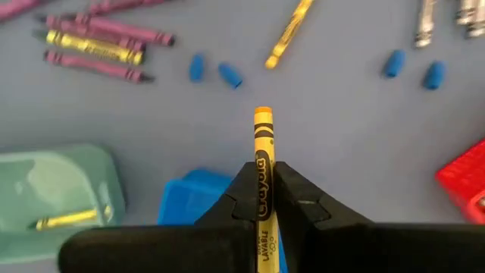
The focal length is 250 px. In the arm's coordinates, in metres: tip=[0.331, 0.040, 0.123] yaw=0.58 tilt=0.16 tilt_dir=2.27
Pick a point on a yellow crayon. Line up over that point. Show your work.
Yellow crayon: at (268, 253)
Where the gripper would land: (257, 128)
Gap right in the picture ≈ 0.000 m
Gap up in the picture ≈ -0.022 m
Picture right, in the arm's axes = (cos(yaw), sin(yaw)) = (cos(0.58), sin(0.58)) = (0.836, 0.548)
Picture up, in the arm's axes = (-sin(yaw), cos(yaw)) = (-0.548, 0.836)
Move = gap right × picture right + gap up × picture up = 0.000 × (0.836, 0.548) + (-0.022) × (-0.548, 0.836) = (0.012, -0.018) m
Target = tip + move = (0.331, 0.040) + (0.012, -0.018) = (0.343, 0.022) m
Length of the move = √(0.012² + (-0.018)²) = 0.022 m
Lined up already (within 0.02 m)? 0.022 ≥ 0.02, so no
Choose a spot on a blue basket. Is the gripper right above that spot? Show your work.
Blue basket: at (202, 186)
Where the gripper would land: (257, 128)
Gap right in the picture ≈ -0.043 m
Gap up in the picture ≈ -0.035 m
Picture right, in the arm's axes = (cos(yaw), sin(yaw)) = (cos(0.58), sin(0.58)) = (0.836, 0.548)
Picture up, in the arm's axes = (-sin(yaw), cos(yaw)) = (-0.548, 0.836)
Move = gap right × picture right + gap up × picture up = -0.043 × (0.836, 0.548) + (-0.035) × (-0.548, 0.836) = (-0.017, -0.053) m
Target = tip + move = (0.331, 0.040) + (-0.017, -0.053) = (0.314, -0.013) m
Length of the move = √((-0.017)² + (-0.053)²) = 0.056 m
Lined up (within 0.02 m)? 0.056 ≥ 0.02, so no
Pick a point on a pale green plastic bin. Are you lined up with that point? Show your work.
Pale green plastic bin: at (59, 182)
Where the gripper would land: (257, 128)
Gap right in the picture ≈ -0.195 m
Gap up in the picture ≈ -0.053 m
Picture right, in the arm's axes = (cos(yaw), sin(yaw)) = (cos(0.58), sin(0.58)) = (0.836, 0.548)
Picture up, in the arm's axes = (-sin(yaw), cos(yaw)) = (-0.548, 0.836)
Move = gap right × picture right + gap up × picture up = -0.195 × (0.836, 0.548) + (-0.053) × (-0.548, 0.836) = (-0.134, -0.151) m
Target = tip + move = (0.331, 0.040) + (-0.134, -0.151) = (0.197, -0.111) m
Length of the move = √((-0.134)² + (-0.151)²) = 0.202 m
Lined up (within 0.02 m)? 0.202 ≥ 0.02, so no
